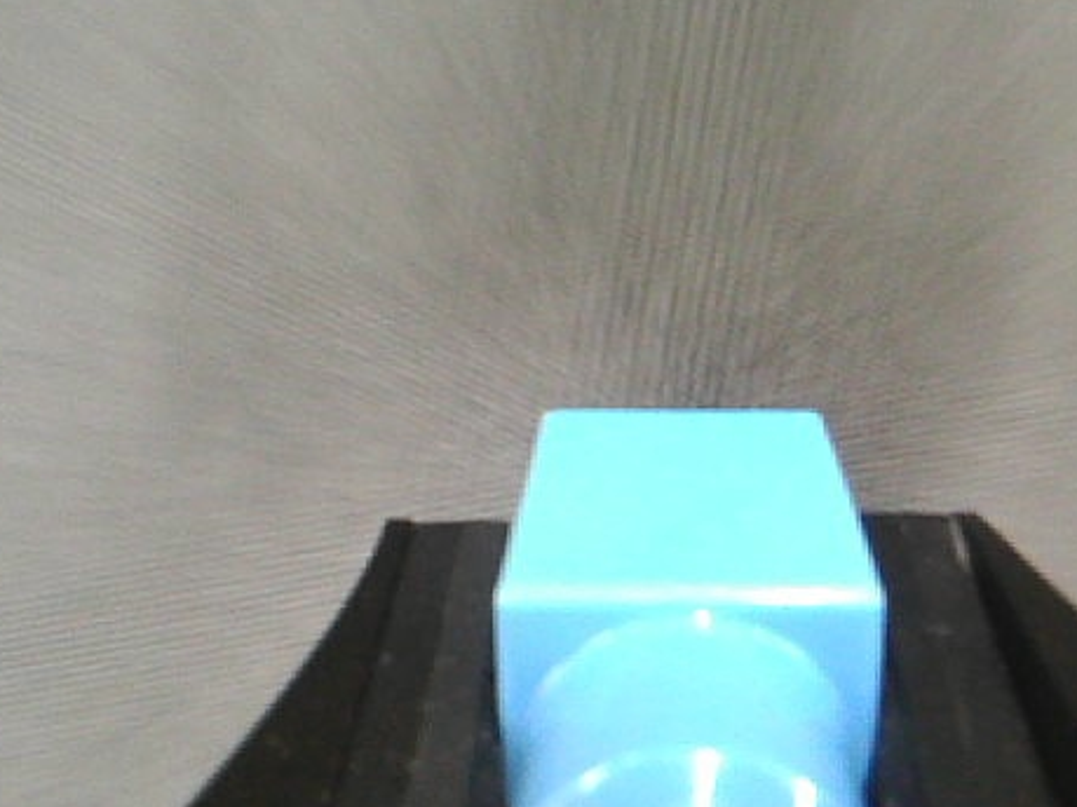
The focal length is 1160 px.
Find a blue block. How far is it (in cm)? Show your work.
Location: (691, 604)
Endpoints: (498, 650), (881, 650)
Apparent span = 881 − 498 = 383 px
Physical span ≈ 2.8 cm
Distance = focal length × physical span / apparent span = 1160 × 2.8 / 383 = 8.5 cm
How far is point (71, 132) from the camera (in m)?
0.19
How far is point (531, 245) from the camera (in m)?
0.19
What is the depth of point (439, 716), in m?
0.08
